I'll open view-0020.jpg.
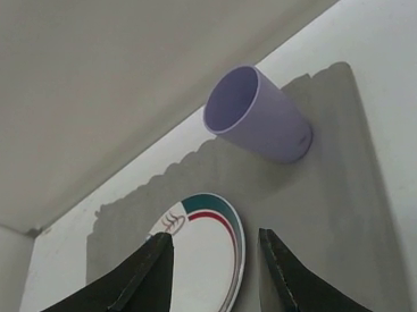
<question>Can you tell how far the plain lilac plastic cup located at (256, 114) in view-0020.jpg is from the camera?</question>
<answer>42.5 centimeters</answer>
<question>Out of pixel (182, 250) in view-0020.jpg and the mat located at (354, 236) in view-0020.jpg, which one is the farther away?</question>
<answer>Pixel (182, 250) in view-0020.jpg</answer>
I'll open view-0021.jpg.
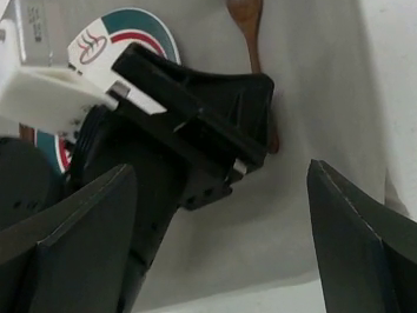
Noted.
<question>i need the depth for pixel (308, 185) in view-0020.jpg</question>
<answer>46.0 centimeters</answer>
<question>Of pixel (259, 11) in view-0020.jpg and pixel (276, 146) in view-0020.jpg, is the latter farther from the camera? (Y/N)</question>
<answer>N</answer>
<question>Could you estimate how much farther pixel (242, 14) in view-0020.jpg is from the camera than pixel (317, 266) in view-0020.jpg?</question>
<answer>20.8 centimeters</answer>
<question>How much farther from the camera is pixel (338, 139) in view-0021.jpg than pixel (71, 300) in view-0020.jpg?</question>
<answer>21.7 centimeters</answer>
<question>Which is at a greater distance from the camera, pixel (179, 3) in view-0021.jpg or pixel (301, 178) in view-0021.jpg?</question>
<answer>Pixel (179, 3) in view-0021.jpg</answer>
